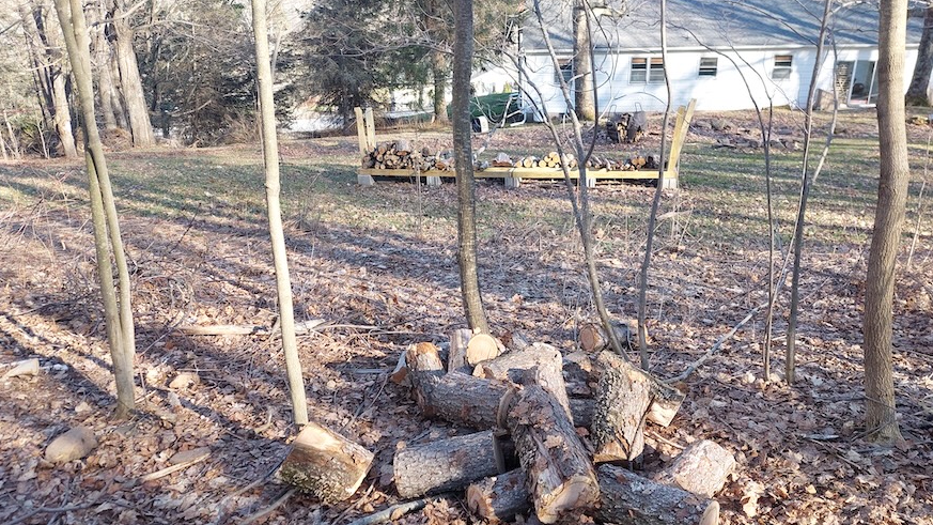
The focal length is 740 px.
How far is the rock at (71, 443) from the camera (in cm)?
314.7
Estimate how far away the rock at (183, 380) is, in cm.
388.0
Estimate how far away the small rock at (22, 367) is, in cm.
404.1
